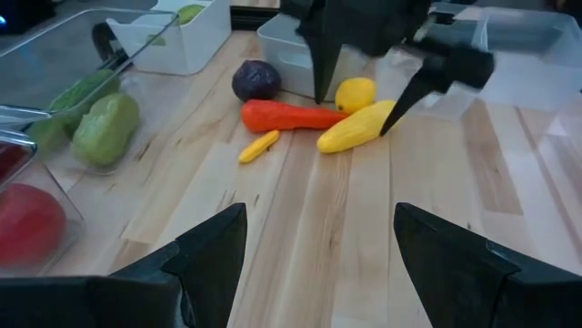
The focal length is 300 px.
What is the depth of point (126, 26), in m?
0.449
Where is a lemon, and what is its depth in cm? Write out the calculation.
Location: (356, 90)
Edge pixels: (336, 96), (374, 96)
Apparent size = 374 - 336 = 38 px
Actual size ~ 5.2 cm
Distance from the camera = focal length * actual size / apparent size = 300 * 5.2 / 38 = 41.1 cm
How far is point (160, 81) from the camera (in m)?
0.480
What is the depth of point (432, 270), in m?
0.082
